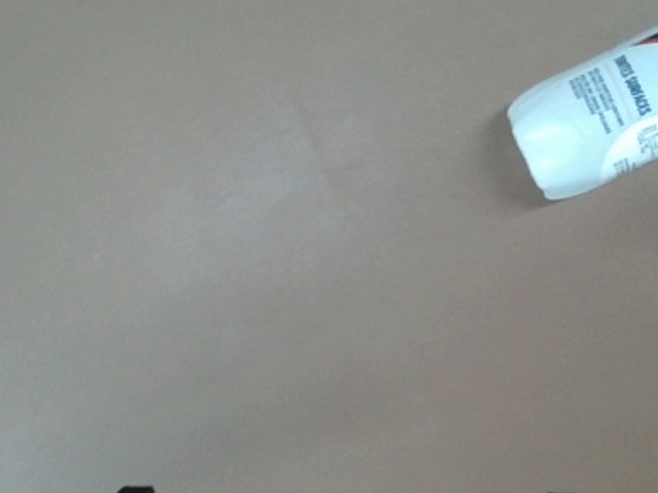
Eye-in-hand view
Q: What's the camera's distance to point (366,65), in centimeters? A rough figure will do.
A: 49 cm
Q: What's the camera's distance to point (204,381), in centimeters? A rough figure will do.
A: 59 cm
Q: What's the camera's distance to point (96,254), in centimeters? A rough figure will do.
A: 60 cm
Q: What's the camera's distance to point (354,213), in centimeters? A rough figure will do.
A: 51 cm
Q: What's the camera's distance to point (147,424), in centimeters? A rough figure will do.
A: 62 cm
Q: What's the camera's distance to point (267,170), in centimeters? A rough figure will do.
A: 53 cm
